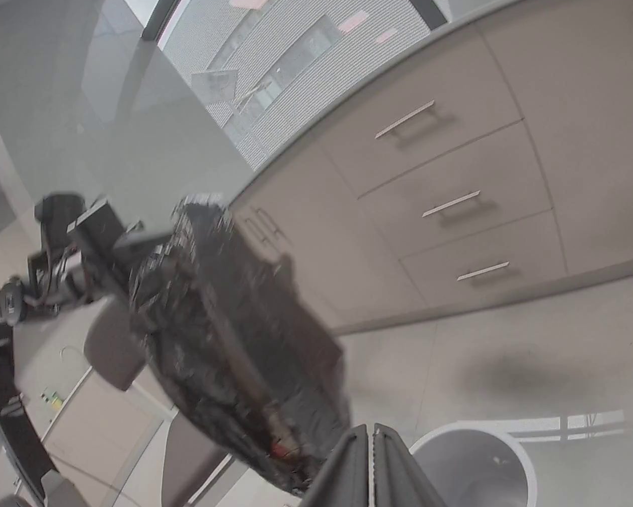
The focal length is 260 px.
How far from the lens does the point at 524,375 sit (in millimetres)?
493

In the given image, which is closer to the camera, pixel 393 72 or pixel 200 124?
pixel 393 72

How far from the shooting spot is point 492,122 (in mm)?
441

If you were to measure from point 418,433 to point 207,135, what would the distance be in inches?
65.95

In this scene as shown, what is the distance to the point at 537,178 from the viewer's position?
1.458 ft

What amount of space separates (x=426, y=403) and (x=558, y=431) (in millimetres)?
377

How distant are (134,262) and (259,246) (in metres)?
0.821

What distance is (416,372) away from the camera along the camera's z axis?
765 millimetres

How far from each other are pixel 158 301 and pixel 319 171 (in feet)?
1.968

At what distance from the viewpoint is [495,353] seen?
2.001ft

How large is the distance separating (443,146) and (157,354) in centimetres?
61.8

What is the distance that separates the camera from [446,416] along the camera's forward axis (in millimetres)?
564

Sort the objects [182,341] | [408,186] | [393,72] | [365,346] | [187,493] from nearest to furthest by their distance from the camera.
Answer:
1. [182,341]
2. [187,493]
3. [393,72]
4. [408,186]
5. [365,346]

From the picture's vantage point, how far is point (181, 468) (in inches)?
15.62

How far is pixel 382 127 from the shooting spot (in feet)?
1.867

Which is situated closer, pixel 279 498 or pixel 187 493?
pixel 187 493

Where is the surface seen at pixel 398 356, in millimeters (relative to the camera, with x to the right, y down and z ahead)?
(300, 378, 882)

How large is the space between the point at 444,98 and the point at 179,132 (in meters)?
1.314

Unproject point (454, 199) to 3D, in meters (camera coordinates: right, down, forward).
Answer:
(0.331, -0.140, 0.579)

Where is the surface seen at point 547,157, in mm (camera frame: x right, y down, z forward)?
(474, -227, 411)

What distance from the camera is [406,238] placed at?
27.96 inches

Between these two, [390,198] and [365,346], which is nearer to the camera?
[390,198]

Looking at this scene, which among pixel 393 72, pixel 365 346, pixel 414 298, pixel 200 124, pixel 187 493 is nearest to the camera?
pixel 187 493
